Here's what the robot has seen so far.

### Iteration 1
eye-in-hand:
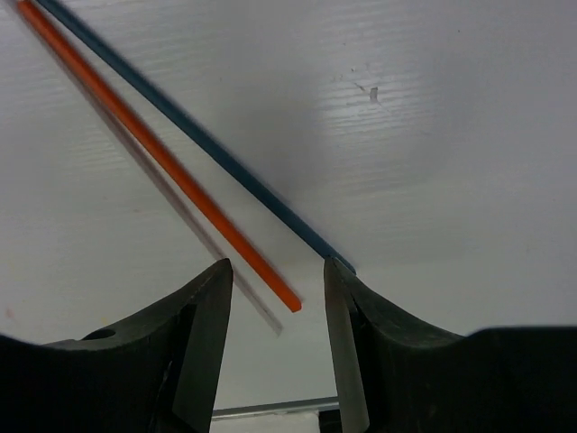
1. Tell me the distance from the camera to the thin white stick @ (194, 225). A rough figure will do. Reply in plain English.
Around 7 inches.
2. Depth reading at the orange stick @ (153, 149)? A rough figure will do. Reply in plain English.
About 6 inches from the camera.

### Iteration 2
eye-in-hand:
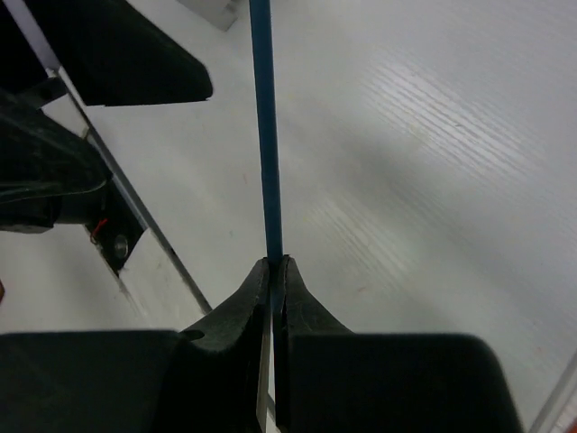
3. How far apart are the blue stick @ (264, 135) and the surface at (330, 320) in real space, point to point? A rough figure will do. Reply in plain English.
I'd say 2 inches.
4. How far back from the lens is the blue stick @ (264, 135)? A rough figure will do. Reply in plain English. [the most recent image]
About 4 inches from the camera.

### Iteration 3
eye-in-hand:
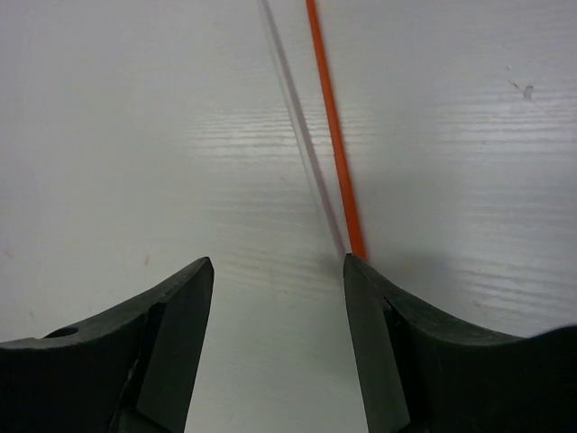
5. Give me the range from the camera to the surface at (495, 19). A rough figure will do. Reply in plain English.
Maybe 6 inches.

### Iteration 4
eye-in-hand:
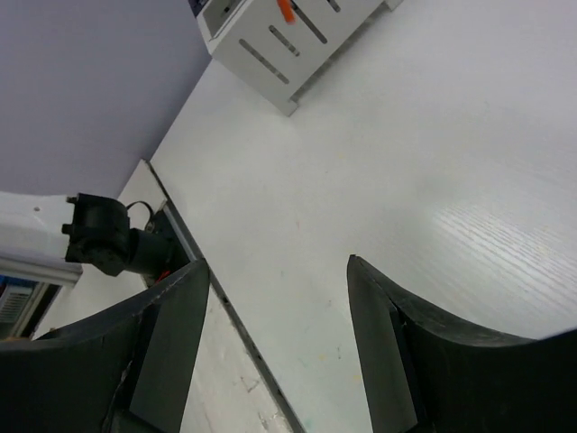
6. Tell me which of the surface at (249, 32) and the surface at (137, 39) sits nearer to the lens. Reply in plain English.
The closer one is the surface at (249, 32).
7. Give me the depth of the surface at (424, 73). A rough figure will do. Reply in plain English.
Roughly 13 inches.
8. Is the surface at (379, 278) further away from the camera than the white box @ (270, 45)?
No.
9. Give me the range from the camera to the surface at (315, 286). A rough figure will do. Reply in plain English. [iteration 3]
The depth is 8 inches.
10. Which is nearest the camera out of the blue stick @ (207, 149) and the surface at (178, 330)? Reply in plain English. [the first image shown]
Closer: the surface at (178, 330)
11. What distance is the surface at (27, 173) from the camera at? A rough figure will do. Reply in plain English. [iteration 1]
Maybe 6 inches.
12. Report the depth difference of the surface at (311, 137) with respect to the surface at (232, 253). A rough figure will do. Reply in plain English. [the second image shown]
Something like -2 inches.
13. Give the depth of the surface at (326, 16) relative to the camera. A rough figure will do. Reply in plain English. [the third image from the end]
About 12 inches from the camera.
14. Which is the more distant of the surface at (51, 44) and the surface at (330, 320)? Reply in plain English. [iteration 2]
That would be the surface at (51, 44).
